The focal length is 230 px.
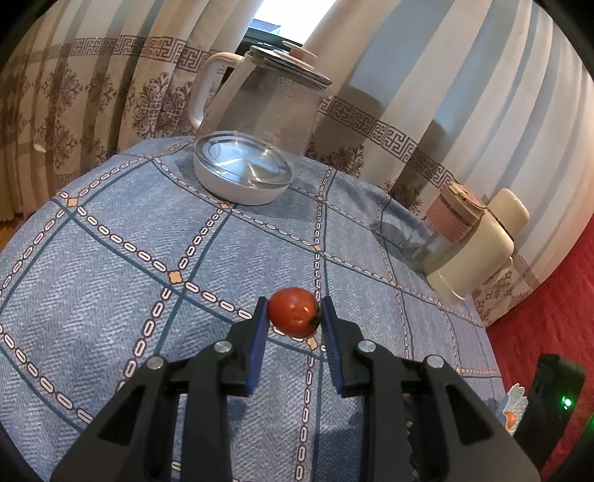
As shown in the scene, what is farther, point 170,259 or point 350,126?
point 350,126

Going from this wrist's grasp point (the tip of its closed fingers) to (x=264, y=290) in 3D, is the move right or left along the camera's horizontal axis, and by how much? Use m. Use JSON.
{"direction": "left", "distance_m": 0.026}

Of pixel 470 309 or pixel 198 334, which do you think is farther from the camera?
pixel 470 309

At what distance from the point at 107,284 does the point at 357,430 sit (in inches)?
8.90

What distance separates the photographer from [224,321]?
0.532ft

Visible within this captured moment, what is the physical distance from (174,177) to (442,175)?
0.513 m

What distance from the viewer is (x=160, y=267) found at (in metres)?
0.159

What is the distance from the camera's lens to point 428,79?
0.310m

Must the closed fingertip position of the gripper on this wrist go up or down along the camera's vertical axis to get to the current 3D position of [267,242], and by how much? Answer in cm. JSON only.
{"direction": "up", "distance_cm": 3.8}

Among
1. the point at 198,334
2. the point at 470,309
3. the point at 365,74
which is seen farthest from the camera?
the point at 470,309

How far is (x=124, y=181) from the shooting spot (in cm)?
18.4

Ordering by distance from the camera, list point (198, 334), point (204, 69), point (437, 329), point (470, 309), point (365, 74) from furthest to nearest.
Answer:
point (470, 309), point (365, 74), point (437, 329), point (204, 69), point (198, 334)

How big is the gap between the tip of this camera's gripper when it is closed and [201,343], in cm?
7.4

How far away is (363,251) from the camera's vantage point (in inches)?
13.14

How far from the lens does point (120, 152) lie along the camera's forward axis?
36.2cm

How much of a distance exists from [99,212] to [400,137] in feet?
1.529

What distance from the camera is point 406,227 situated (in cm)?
44.5

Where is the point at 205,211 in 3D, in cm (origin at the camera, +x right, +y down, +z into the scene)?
(-9.9, -3.7, 23.9)

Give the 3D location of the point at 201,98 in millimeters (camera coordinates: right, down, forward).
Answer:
(-140, -221, 272)

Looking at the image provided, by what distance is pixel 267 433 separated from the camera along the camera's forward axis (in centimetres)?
11.5

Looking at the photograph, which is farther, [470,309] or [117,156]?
[470,309]

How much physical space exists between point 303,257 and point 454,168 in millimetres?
427

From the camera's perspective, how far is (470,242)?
0.320m

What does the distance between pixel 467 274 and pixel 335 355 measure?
1.286 ft

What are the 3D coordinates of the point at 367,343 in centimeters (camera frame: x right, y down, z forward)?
(2.9, 3.9, 8.0)

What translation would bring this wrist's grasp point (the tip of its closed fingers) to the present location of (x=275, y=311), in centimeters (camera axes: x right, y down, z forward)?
(-1.0, 0.0, -1.5)

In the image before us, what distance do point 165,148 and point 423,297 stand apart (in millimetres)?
470
